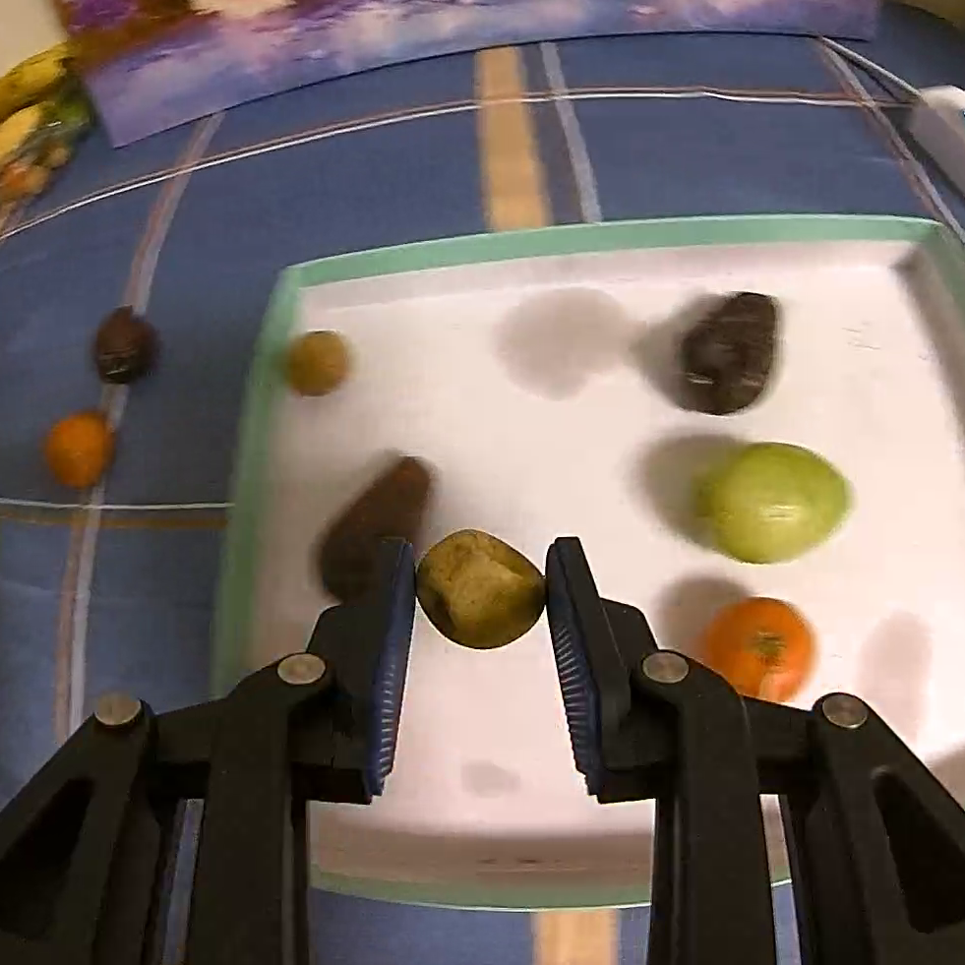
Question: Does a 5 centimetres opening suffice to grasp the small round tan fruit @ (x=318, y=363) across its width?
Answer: yep

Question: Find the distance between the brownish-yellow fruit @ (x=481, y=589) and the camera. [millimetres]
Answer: 111 millimetres

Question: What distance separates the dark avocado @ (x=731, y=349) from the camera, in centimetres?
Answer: 18.7 centimetres

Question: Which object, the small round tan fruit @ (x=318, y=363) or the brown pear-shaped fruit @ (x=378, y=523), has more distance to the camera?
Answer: the small round tan fruit

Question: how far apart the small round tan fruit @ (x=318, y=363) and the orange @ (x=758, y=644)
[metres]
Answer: 0.182 metres

